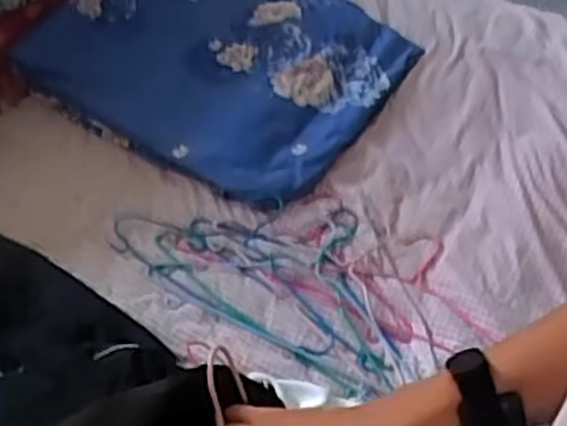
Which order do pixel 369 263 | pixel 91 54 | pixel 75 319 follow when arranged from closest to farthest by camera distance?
pixel 75 319 < pixel 369 263 < pixel 91 54

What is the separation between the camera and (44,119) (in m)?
1.450

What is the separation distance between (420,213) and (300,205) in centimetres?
20.0

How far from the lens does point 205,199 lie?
54.01 inches

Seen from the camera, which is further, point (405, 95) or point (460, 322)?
point (405, 95)

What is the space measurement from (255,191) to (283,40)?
341 millimetres

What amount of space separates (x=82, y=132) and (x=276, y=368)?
54.4cm

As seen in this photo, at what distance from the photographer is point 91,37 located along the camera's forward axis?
1.509 m

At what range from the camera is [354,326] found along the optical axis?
1259mm

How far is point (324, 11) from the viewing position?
1.609m

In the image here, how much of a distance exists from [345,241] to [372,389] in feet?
0.826

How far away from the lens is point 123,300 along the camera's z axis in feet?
4.085

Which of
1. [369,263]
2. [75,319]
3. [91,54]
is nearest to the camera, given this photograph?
[75,319]

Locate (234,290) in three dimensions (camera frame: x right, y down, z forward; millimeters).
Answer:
(-76, 119, 1286)

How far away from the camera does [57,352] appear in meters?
1.118

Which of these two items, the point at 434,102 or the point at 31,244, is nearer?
the point at 31,244

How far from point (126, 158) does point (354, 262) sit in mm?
434

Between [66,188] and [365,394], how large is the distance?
1.874 feet

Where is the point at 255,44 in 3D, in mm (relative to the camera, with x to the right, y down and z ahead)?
(-52, -314, 1532)

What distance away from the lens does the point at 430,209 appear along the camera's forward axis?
1389mm

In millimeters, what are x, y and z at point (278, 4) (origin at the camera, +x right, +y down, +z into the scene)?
(-10, -403, 1591)

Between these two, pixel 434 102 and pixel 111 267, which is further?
pixel 434 102

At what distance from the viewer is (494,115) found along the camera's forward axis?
4.988 ft
